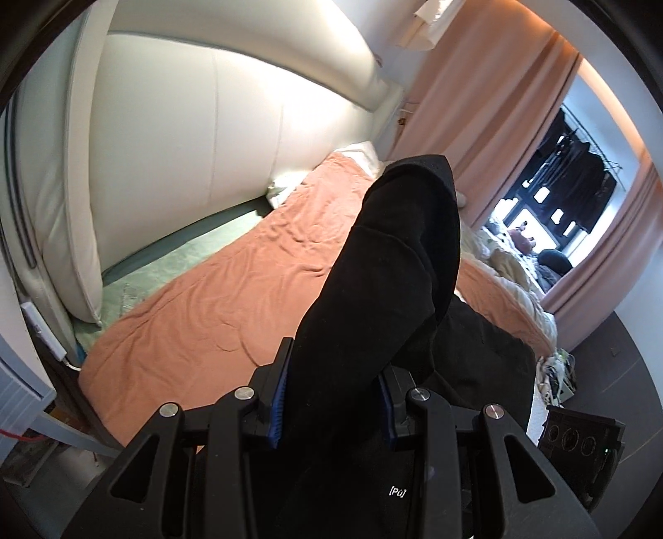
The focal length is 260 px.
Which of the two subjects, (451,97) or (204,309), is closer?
(204,309)

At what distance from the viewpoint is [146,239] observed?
14.74 inches

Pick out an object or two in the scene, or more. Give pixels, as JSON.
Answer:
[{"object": "black garment", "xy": [398, 290]}]

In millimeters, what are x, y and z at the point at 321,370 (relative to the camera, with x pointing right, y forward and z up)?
(-3, 92, -34)

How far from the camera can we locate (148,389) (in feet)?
0.836

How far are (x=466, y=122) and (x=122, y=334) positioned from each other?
1.806 meters

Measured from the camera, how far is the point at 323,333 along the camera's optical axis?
0.097 metres

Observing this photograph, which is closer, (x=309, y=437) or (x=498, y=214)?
(x=309, y=437)

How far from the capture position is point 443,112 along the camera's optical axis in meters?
1.214

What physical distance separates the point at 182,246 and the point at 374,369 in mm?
507

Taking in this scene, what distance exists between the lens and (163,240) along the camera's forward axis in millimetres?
440

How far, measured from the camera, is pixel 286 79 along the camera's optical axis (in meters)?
0.450

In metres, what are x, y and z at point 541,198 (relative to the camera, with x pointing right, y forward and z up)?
(2.130, 1.787, 0.826)

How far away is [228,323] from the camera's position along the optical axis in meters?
0.416

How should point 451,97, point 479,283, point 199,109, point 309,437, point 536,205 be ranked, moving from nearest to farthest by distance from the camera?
point 309,437
point 199,109
point 479,283
point 451,97
point 536,205

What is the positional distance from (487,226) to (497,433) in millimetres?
2094

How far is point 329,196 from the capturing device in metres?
0.749

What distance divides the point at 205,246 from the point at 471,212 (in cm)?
154.9
